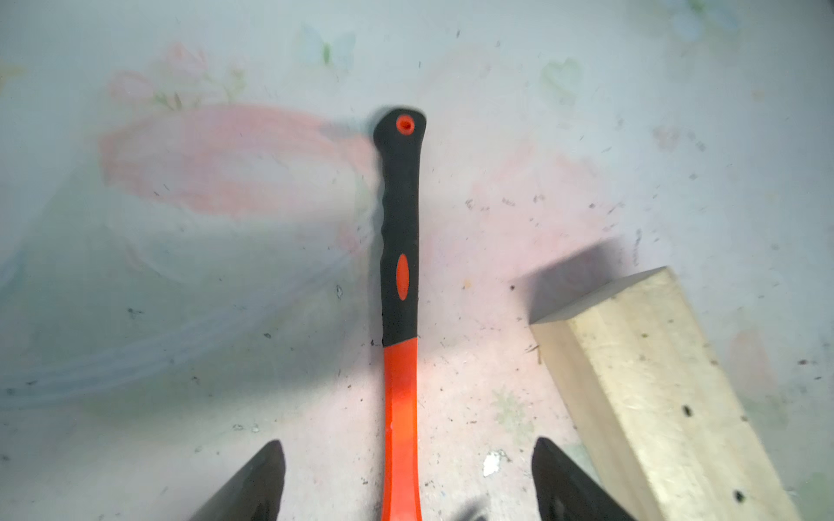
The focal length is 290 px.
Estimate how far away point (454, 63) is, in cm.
22.7
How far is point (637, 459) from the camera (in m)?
0.15
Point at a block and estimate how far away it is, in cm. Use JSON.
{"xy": [654, 406], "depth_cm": 16.0}
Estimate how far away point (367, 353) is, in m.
0.18
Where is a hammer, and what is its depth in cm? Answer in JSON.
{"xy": [400, 315], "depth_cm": 17.2}
